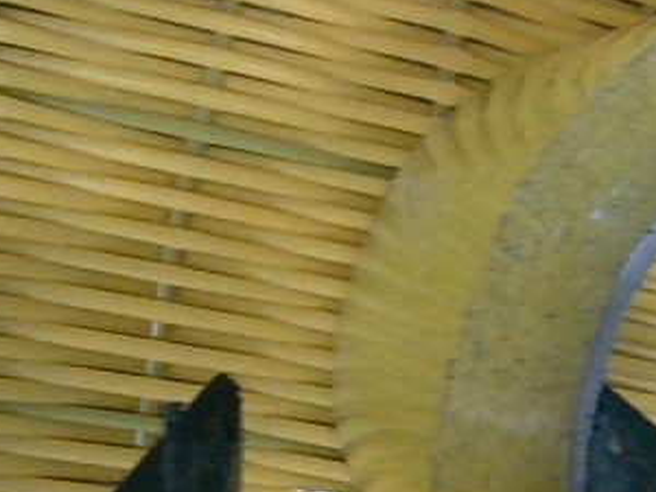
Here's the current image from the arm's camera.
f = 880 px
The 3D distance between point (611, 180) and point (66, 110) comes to 77 millimeters.
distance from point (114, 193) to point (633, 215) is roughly 73 millimeters
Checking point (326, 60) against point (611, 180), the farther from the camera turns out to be point (326, 60).
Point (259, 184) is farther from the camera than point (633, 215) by 42 millimeters.
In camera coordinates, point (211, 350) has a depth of 131 millimeters.
